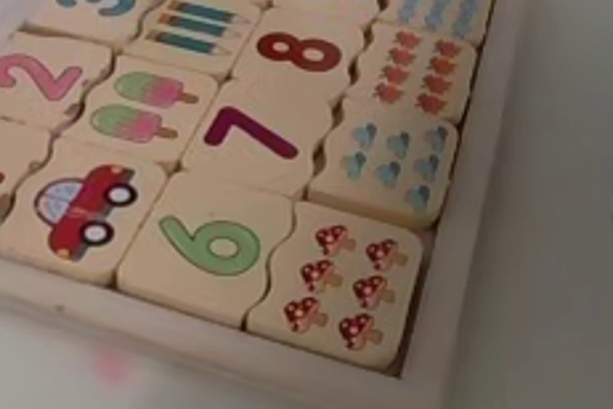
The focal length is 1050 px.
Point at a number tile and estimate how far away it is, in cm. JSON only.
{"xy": [213, 232], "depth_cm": 21.1}
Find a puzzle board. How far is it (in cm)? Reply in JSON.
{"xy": [184, 160], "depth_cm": 22.7}
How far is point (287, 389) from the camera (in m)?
0.185
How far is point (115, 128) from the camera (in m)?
0.235
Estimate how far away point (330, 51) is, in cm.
26.4
